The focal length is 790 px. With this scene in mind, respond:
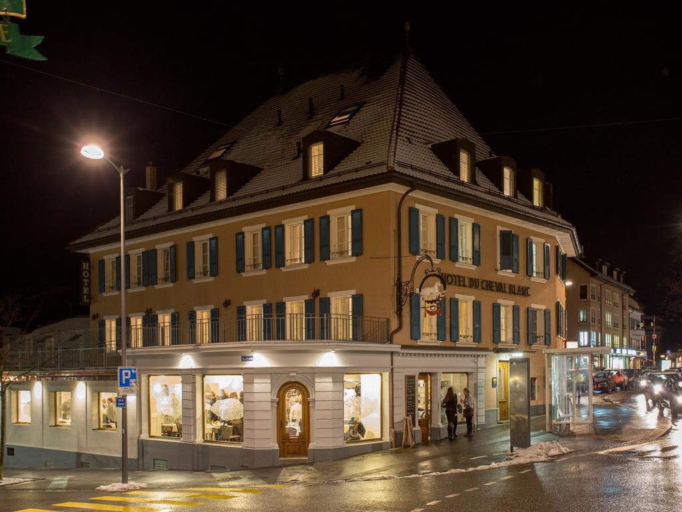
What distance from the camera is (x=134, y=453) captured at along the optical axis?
30.4m

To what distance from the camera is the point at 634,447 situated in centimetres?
2284

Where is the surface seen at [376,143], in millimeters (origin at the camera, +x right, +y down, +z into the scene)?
(1351, -4256, 30141)

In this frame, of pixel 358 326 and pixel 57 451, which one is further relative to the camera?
pixel 57 451

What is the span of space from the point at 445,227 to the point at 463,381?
20.3 feet

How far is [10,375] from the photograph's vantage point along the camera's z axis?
36812mm

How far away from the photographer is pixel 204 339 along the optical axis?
3297 cm

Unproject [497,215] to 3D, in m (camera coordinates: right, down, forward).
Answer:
(6.54, -1.68, 33.12)

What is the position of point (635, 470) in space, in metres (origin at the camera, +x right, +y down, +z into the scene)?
(6.76, 4.92, 18.27)

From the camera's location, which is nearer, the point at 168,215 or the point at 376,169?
the point at 376,169

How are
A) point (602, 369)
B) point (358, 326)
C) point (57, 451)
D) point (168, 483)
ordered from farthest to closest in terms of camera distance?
1. point (602, 369)
2. point (57, 451)
3. point (358, 326)
4. point (168, 483)

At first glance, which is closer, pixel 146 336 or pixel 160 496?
pixel 160 496

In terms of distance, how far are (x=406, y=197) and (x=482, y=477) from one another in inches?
482

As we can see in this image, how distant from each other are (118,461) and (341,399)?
11796 millimetres

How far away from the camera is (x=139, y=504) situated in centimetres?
1738

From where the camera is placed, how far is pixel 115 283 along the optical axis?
4028 centimetres

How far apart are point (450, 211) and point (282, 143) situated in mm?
9204

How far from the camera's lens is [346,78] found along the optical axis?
37.0 m

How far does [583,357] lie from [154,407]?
616 inches

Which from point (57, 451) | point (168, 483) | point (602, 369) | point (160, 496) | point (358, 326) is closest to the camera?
point (160, 496)

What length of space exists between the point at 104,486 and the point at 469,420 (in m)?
13.2

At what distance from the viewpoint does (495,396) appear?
32.8 meters

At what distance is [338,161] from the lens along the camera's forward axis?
3059 centimetres
